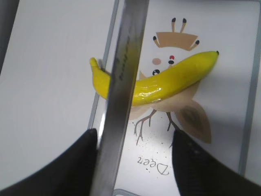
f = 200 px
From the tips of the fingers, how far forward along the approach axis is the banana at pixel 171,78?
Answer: 144 millimeters
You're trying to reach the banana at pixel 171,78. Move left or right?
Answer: right
